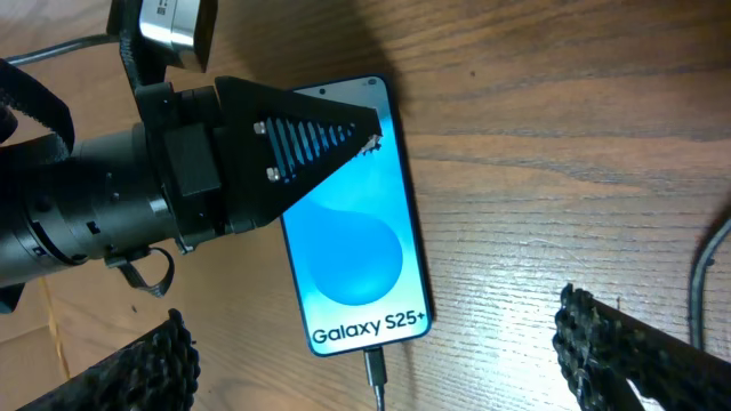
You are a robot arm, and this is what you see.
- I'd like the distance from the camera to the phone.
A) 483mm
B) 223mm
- B
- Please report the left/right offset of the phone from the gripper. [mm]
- 7mm to the left
